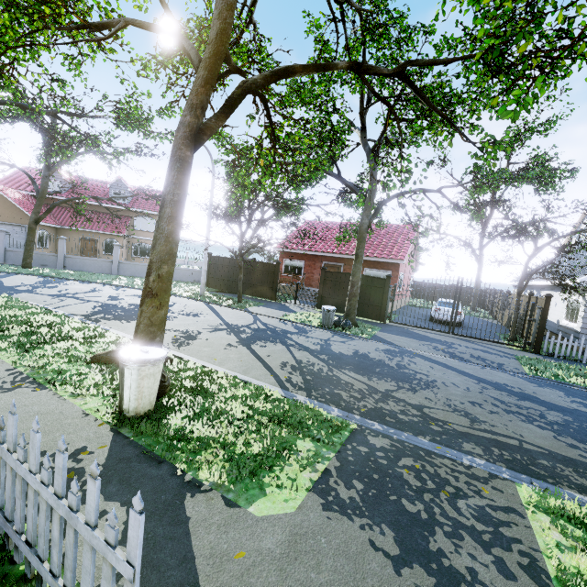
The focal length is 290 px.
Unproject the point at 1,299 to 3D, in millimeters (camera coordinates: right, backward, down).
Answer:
(-10894, -10945, 222)

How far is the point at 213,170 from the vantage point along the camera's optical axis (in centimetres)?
1694

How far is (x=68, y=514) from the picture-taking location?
1860mm

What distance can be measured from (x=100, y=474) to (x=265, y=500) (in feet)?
6.03

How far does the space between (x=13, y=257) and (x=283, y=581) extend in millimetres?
28714

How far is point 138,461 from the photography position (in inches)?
138

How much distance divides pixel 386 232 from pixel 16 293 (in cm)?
2332

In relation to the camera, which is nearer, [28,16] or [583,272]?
[28,16]

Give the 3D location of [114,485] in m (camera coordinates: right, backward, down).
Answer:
(-1.90, -3.11, 2.03)

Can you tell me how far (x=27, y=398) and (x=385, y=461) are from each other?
5484 mm

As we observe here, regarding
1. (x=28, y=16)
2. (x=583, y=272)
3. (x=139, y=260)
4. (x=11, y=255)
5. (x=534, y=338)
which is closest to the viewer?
(x=28, y=16)

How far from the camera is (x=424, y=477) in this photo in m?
3.98

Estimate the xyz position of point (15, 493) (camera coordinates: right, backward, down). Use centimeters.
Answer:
(-221, -233, 159)

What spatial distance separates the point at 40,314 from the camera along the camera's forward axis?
9453mm

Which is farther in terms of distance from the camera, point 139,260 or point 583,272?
point 139,260

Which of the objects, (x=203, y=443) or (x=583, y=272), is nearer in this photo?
(x=203, y=443)

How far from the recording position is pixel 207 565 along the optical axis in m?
2.43

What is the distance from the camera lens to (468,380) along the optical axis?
8500mm

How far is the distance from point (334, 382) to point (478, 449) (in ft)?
10.1

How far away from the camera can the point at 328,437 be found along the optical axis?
465 centimetres

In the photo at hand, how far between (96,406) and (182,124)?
17.5ft

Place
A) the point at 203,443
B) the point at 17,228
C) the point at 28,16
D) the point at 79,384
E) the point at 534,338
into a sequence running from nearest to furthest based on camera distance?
the point at 203,443 < the point at 79,384 < the point at 28,16 < the point at 534,338 < the point at 17,228

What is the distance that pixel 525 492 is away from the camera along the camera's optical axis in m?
3.96
